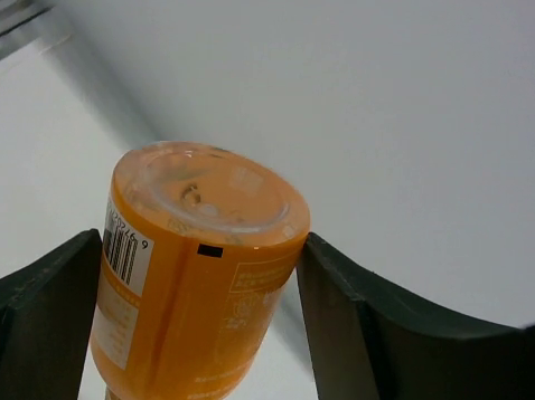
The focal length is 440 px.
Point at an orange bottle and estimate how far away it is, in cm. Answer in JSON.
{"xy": [197, 275], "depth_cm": 11.5}
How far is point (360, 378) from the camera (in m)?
0.083
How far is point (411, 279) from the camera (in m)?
0.530
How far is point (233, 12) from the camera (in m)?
0.411
